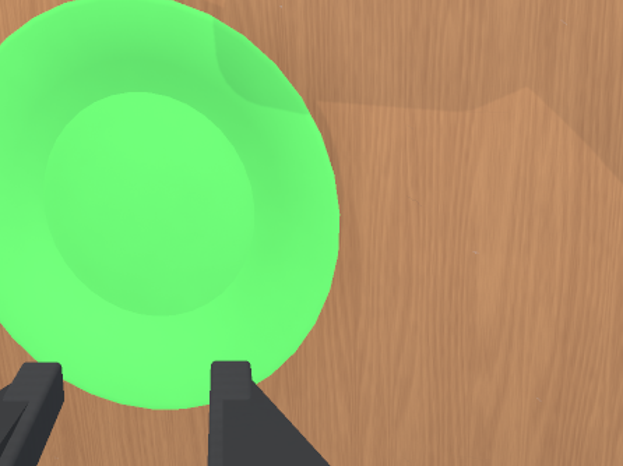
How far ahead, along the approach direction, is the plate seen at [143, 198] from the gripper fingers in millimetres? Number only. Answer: 237
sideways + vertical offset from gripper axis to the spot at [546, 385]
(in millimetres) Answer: right: 162; down: 103
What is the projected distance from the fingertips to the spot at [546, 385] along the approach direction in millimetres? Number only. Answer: 178
